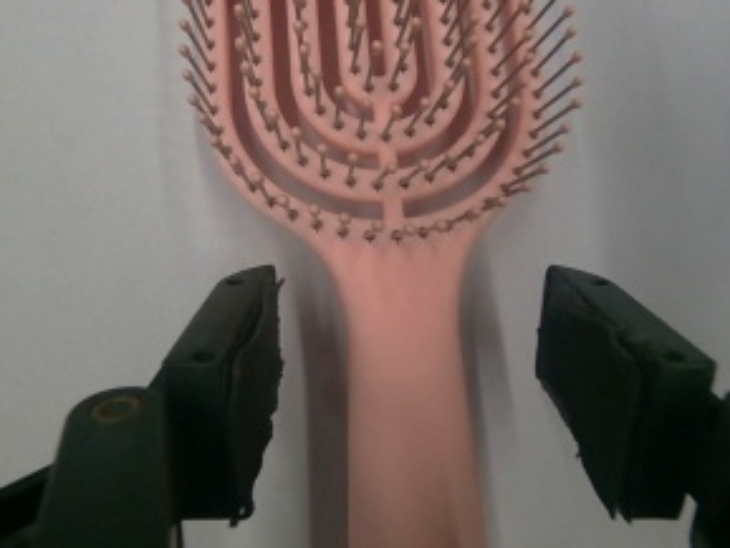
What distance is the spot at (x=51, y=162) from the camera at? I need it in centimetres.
around 12.0 centimetres
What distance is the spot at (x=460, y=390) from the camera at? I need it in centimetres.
around 9.4 centimetres
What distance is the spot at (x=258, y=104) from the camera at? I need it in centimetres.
around 10.7 centimetres
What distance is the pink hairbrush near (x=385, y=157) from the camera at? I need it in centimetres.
around 10.6 centimetres
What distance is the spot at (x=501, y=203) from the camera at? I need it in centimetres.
around 10.7 centimetres
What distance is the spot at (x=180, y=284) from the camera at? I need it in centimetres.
around 12.0 centimetres
